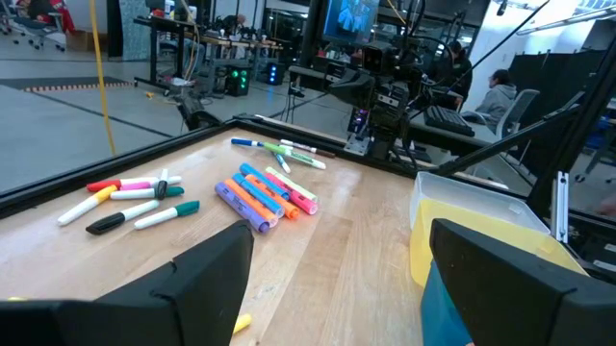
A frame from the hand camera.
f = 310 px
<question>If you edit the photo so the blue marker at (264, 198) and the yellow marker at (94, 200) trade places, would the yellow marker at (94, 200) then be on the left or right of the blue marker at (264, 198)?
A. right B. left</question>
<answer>A.</answer>
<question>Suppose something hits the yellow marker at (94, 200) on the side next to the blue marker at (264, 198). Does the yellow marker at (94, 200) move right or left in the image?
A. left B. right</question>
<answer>A.</answer>
